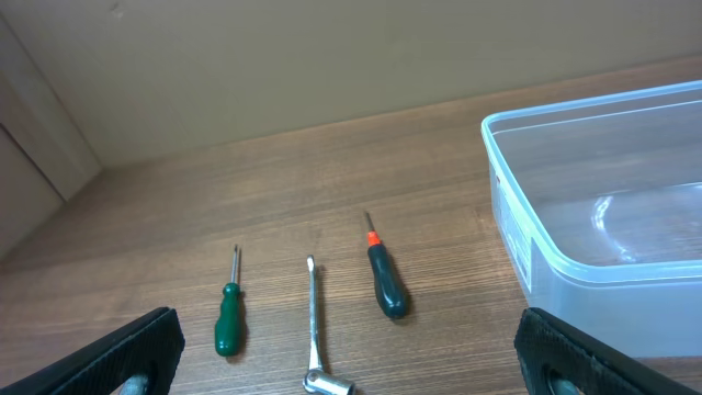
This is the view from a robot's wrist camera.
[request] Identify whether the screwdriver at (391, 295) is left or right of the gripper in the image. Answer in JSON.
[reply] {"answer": "right"}
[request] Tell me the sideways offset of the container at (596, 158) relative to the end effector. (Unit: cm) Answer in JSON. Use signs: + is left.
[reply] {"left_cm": -21.7}
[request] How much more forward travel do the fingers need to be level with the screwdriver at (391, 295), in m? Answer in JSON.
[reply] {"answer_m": 0.145}
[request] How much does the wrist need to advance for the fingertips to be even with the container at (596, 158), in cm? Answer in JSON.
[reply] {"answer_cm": 22.7}
